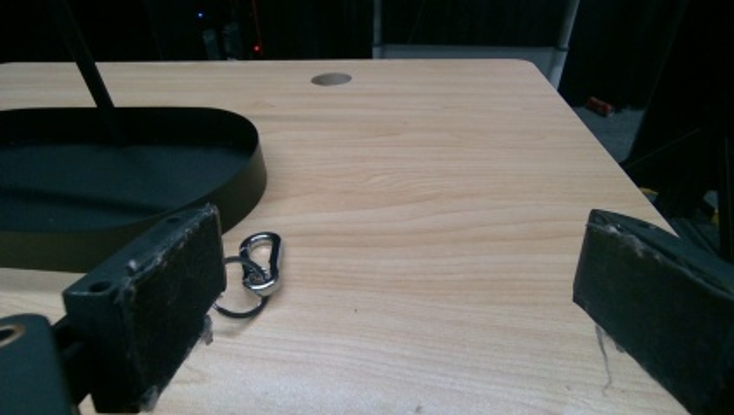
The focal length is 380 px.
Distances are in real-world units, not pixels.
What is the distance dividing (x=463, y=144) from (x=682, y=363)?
0.821 ft

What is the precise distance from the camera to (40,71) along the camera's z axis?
513 millimetres

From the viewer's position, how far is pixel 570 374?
0.145 meters

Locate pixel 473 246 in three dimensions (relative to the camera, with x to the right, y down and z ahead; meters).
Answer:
(0.059, 0.022, 0.206)

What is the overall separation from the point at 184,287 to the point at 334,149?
237 mm

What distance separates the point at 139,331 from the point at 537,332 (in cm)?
15.2

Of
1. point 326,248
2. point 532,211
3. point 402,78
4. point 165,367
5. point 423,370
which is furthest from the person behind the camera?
point 402,78

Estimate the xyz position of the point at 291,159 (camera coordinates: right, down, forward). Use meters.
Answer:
(-0.058, -0.037, 0.292)

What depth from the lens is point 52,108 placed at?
0.318m

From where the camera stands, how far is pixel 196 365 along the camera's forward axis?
0.154 m

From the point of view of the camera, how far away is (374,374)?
148 millimetres

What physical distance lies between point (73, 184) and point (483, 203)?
0.948ft

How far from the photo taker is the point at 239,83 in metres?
0.447

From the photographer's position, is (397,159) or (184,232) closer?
(184,232)

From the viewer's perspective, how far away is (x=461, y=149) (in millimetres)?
296

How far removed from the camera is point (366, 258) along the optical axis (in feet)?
0.662

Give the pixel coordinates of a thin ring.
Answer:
(243, 313)

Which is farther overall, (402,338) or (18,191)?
(18,191)
